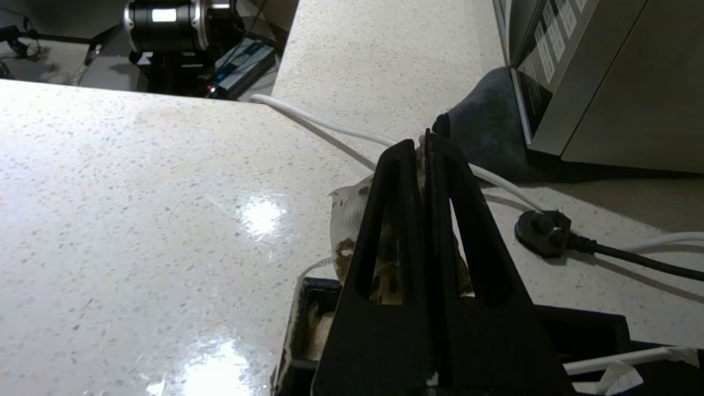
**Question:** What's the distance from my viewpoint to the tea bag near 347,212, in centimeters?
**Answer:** 14.0

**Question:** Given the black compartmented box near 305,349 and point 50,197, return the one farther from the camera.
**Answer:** point 50,197

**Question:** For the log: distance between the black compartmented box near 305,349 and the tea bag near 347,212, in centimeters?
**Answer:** 10.9

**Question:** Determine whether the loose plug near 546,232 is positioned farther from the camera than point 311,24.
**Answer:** no

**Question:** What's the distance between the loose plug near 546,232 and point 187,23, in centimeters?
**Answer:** 106.9

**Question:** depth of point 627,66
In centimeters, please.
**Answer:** 30.1

